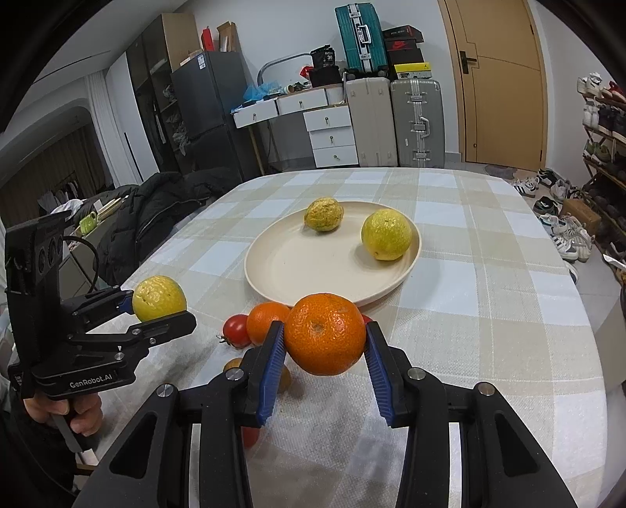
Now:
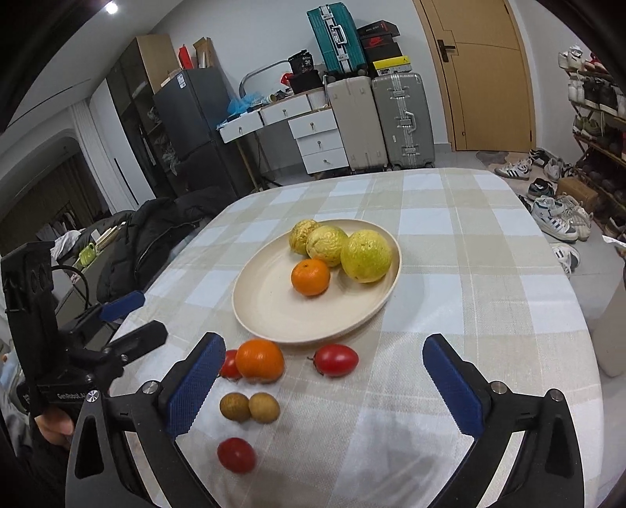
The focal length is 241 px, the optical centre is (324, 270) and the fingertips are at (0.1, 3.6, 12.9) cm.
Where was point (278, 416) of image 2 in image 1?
[288, 386]
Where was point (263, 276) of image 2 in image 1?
[277, 247]
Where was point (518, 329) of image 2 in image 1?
[528, 317]
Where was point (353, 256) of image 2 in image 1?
[376, 231]
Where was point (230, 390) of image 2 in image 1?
[235, 356]
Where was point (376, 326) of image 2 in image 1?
[393, 301]
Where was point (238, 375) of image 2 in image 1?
[246, 341]
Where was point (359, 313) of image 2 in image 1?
[377, 287]
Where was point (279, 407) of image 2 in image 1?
[289, 376]
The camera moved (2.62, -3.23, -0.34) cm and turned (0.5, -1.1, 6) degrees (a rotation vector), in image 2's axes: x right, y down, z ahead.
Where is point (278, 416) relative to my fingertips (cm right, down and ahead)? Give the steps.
Match in image 1: (288, 386)
Lens distortion: too large to triangulate
Depth ≈ 19.2 cm
Right of the camera ≈ -4.3 cm
Down from the camera ≈ 13.6 cm
Offset = (right, down, depth) - fingertips = (-4.3, 13.6, 19.2) - (0.1, 3.6, 12.9) = (-4.4, 10.0, 6.3) cm
Would closing now pinch that exact spot? no
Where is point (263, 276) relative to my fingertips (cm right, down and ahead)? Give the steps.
Match in image 1: (277, 247)
Lens distortion: small
Without the rotation = (277, 247) rotated by (-0.5, 1.1, -6) degrees = (280, 254)
Parallax in y = 254 - 276 = -22 px
Pixels from centre = 254 - 270 = -16 px
Depth = (focal length × move down - pixels from centre × move ahead) / parallax = (241 × (-3.23) - (-16) × (-0.34)) / (-22) = (-778.43 - 5.44) / (-22) = -783.87 / (-22) = 35.6 cm
Right of the camera = (x - centre x) × depth / focal length = (263 - 324) × 35.6 / 241 = -9.0 cm
Down from the camera = (y - centre y) × depth / focal length = (276 - 270) × 35.6 / 241 = 0.9 cm
Offset = (right, down, depth) - fingertips = (-9.0, 0.9, 35.6) - (0.1, 3.6, 12.9) = (-9.1, -2.7, 22.7) cm
Would closing now pinch that exact spot? no
